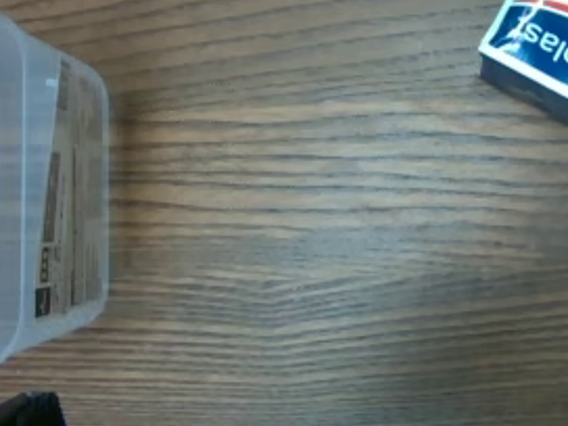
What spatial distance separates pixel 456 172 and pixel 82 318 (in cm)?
15.7

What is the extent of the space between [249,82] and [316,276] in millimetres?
86

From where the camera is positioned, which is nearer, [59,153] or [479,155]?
[59,153]

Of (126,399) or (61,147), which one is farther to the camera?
(126,399)

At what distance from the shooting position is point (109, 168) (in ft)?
0.98

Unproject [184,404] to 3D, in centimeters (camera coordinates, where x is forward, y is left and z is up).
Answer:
(29.4, 4.0, -7.9)

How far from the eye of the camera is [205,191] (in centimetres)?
29.3

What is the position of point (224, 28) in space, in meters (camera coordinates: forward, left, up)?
(0.292, 0.024, 0.079)

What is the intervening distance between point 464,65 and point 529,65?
4.3 centimetres

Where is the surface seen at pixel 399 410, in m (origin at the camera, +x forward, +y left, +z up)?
(0.273, -0.047, -0.079)

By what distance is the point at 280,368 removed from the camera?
0.934 ft

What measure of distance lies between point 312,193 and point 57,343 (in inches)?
5.02

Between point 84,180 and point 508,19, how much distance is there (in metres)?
0.17

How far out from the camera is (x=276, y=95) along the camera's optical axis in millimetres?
286

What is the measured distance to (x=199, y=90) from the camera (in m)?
0.29

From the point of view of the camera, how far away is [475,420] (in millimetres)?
265

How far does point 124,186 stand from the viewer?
302 millimetres

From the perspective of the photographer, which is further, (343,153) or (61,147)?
(343,153)

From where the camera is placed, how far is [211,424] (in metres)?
0.29

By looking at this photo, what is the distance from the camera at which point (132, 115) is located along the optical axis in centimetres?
30.1

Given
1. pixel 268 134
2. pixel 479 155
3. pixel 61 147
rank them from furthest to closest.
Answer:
pixel 268 134, pixel 479 155, pixel 61 147

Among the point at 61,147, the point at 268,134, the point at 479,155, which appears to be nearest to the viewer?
the point at 61,147

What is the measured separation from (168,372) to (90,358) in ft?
0.11
